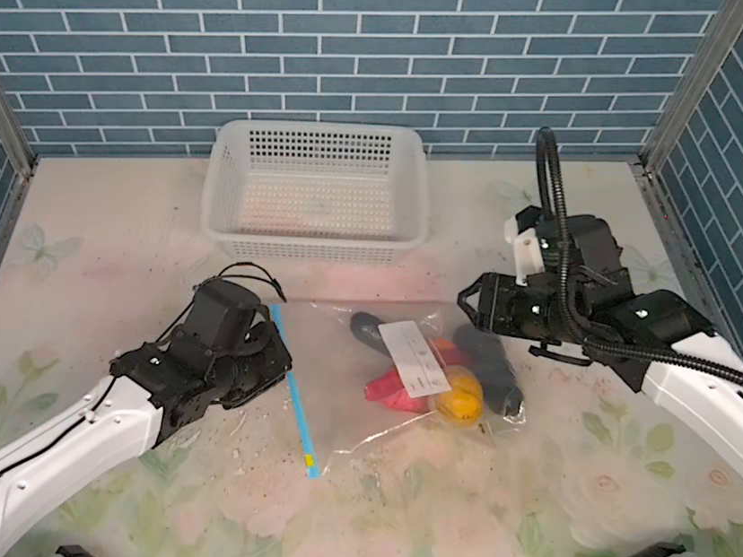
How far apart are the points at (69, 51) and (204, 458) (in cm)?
68.2
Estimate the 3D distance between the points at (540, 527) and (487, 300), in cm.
32.3
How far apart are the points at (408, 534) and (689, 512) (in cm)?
36.1
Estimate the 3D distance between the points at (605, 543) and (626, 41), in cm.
75.2
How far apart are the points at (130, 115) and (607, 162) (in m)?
0.89
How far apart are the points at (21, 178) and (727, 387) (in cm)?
117.8
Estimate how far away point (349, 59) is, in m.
1.10
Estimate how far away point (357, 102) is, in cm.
117.6
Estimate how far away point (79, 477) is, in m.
0.52
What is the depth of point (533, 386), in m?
0.95
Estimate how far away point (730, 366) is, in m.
0.52
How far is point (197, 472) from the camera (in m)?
0.87
